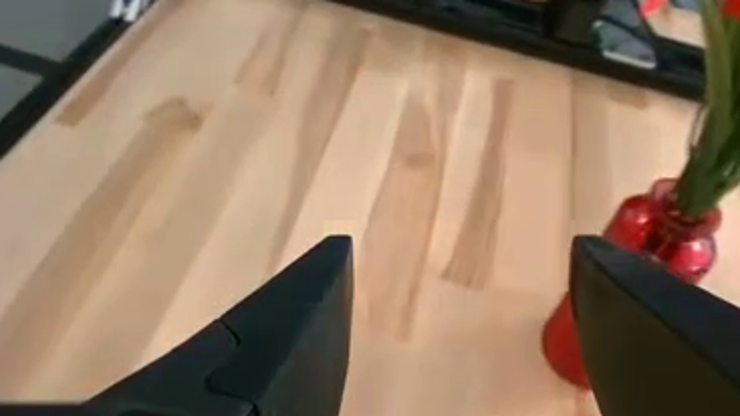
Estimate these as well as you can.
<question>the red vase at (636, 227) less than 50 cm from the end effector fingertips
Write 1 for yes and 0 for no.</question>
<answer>1</answer>
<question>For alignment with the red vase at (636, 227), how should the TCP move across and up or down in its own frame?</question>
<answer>right 9.6 cm, down 8.7 cm</answer>
